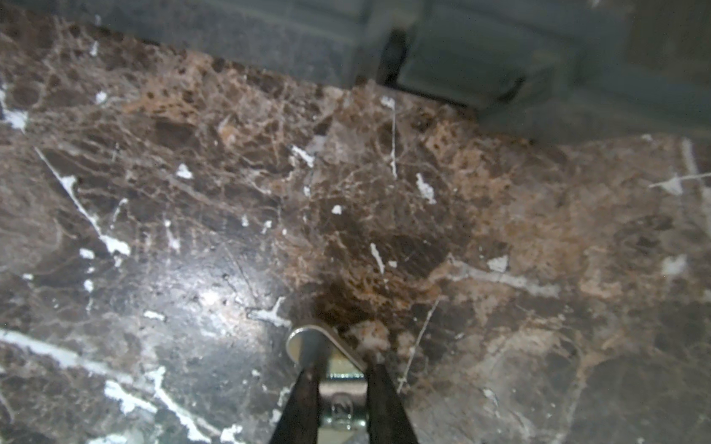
Q: The spot at pixel (x=98, y=17) or the spot at pixel (x=500, y=375): which one is farther away from the camera?
A: spot at pixel (x=500, y=375)
Q: quick q: the spot at pixel (x=344, y=280) under 0.2 m from the cam?
A: Yes.
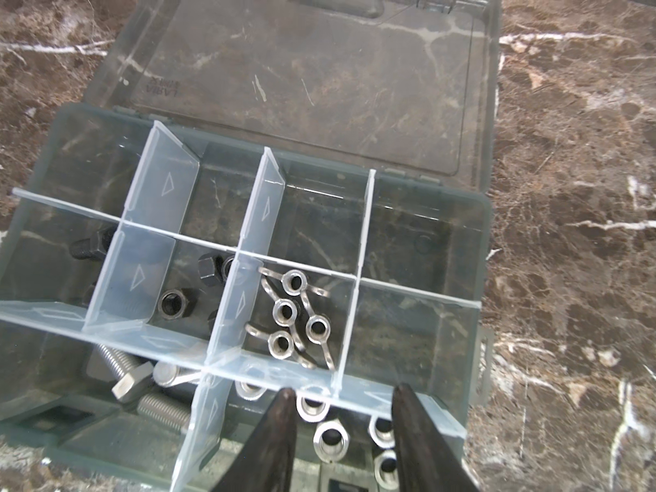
Q: The spot at pixel (x=229, y=187) or the spot at pixel (x=163, y=454): which one is farther away from the camera?
A: spot at pixel (x=229, y=187)
Q: quick q: the spot at pixel (x=382, y=452) under 0.1 m from the cam?
A: No.
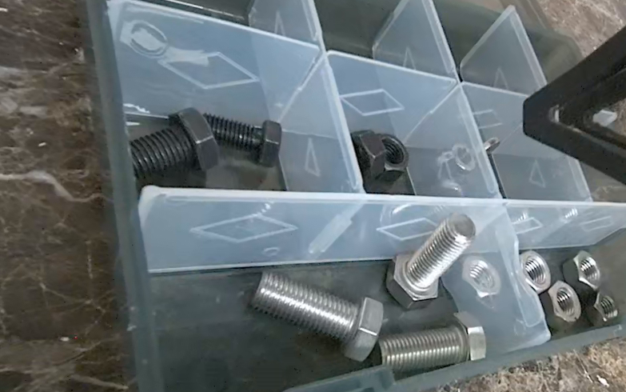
Q: The spot at pixel (x=10, y=370) or the spot at pixel (x=84, y=214): which one is farther away from the camera?
A: spot at pixel (x=84, y=214)
Q: quick q: the spot at pixel (x=97, y=344) under 0.41 m from the cam?
A: Yes.
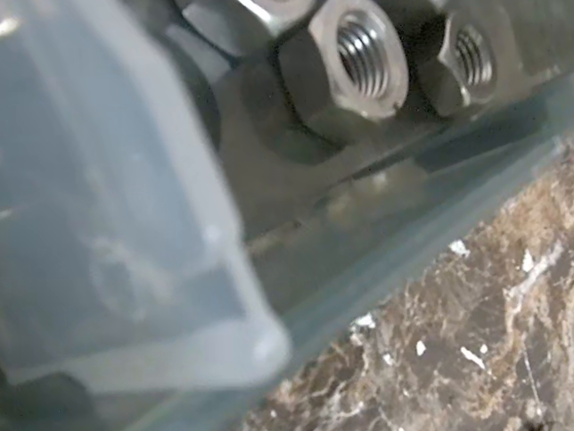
Q: The spot at pixel (x=550, y=37) or the spot at pixel (x=298, y=37): which one is farther away from the camera?
A: spot at pixel (x=550, y=37)
Q: quick q: the spot at pixel (x=389, y=98) under 0.2 m from the cam?
A: Yes.
